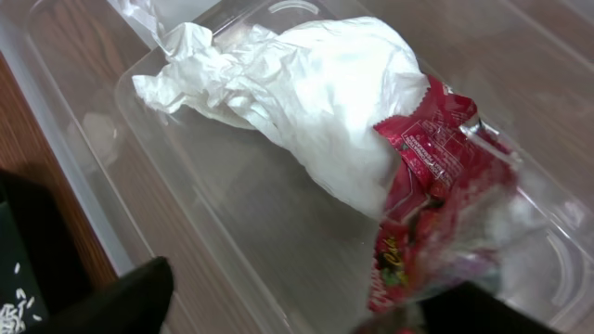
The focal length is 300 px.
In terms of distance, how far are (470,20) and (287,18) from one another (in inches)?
5.70

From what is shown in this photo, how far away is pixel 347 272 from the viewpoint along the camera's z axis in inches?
7.48

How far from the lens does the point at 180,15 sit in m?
0.261

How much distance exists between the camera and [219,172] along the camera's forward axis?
21.7 cm

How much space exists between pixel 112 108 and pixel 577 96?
34.7 cm

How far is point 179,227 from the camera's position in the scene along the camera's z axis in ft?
0.692

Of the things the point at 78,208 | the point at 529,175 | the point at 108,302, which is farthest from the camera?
the point at 78,208

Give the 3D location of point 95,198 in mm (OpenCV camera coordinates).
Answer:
(-151, 22, 223)

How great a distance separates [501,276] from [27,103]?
38.0cm

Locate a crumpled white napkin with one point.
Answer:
(316, 102)

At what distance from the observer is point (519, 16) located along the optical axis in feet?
0.752

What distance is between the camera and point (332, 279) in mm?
189

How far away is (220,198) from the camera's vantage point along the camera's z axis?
0.212 m

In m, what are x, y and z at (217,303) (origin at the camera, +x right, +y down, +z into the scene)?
(-0.052, 0.088, 0.195)

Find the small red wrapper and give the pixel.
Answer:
[422,176]

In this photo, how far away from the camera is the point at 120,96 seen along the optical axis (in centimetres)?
24.5

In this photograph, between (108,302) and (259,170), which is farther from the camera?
(259,170)

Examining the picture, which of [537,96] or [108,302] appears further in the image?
[537,96]

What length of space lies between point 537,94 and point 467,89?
0.048 m
